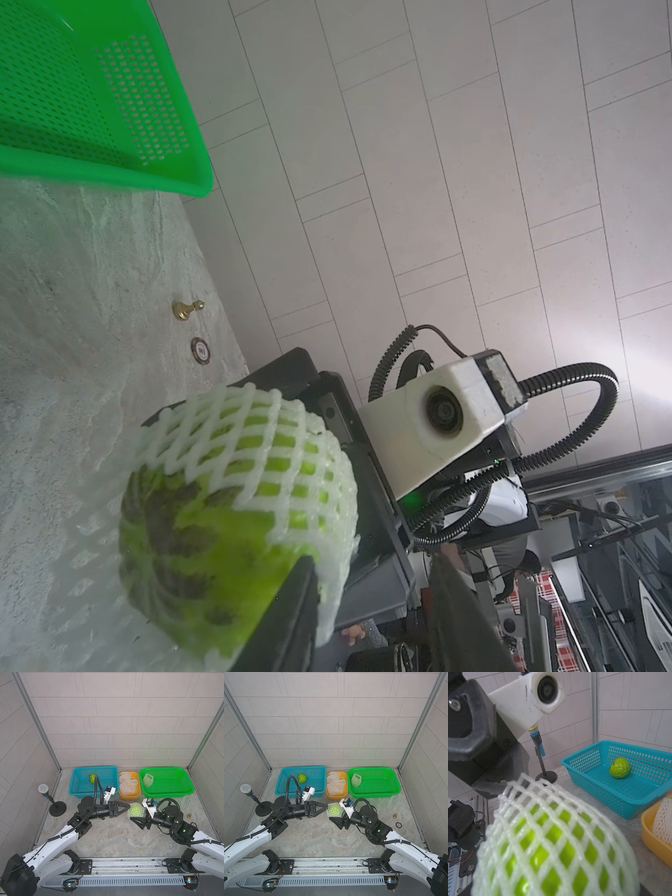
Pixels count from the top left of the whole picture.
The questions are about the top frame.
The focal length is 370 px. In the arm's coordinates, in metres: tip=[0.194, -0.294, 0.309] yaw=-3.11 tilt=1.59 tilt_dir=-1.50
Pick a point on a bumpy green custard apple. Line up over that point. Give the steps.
Bumpy green custard apple: pixel (191, 541)
Spot straight below the gripper: (257, 599)
Error right in the image ≈ -0.017 m
Error up in the image ≈ 0.008 m
Image right, in the arm's axes = (cos(yaw), sin(yaw)) = (cos(-3.11), sin(-3.11)) = (-1.000, -0.032)
Image up, in the arm's axes = (-sin(yaw), cos(yaw)) = (0.032, -1.000)
Move = error right × image right + error up × image up = -0.017 × (-1.000, -0.032) + 0.008 × (0.032, -1.000) = (0.017, -0.007) m
New position = tip + move = (0.194, -0.294) + (0.017, -0.007) = (0.211, -0.301) m
Length of the move = √(0.017² + (-0.007)²) = 0.018 m
Lined up before moving (within 0.02 m)? 0.018 < 0.02, so yes
